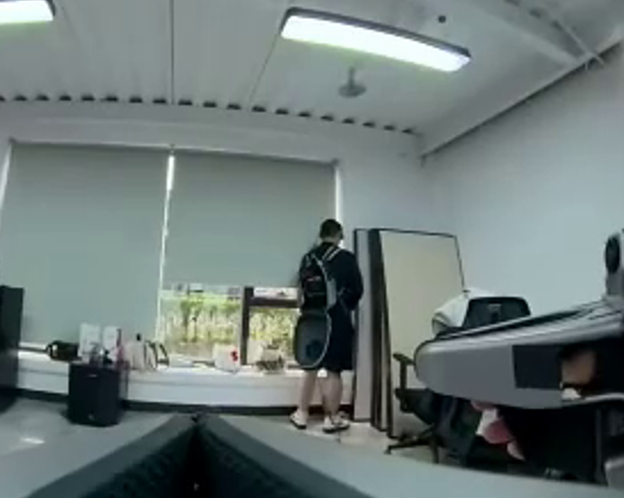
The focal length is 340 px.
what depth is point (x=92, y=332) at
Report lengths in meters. 2.464 meters
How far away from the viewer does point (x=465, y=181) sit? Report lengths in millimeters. 3789 millimeters
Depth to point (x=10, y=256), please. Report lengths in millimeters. 2495 millimeters
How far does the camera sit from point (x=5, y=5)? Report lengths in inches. 43.7 inches
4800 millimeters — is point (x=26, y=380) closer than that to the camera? Yes
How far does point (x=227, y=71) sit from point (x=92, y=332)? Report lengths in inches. 100.3 inches
